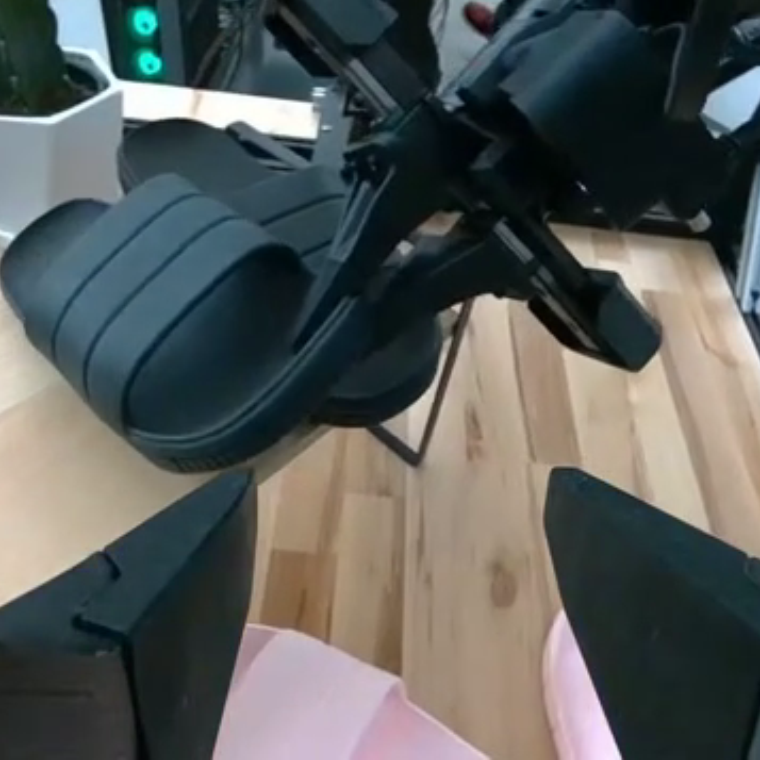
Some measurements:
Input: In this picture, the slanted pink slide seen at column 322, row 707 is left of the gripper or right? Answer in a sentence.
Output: Horizontally, the slanted pink slide seen at column 322, row 707 is offset from the gripper to the left.
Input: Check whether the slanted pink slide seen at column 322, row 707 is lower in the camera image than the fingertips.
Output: Yes.
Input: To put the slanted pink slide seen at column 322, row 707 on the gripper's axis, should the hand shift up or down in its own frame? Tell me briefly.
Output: You'd move down.
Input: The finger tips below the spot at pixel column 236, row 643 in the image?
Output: No.
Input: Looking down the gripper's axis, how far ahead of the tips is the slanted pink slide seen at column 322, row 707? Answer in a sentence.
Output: The fingertips would draw even with the slanted pink slide seen at column 322, row 707 after a forward move of 18 cm.
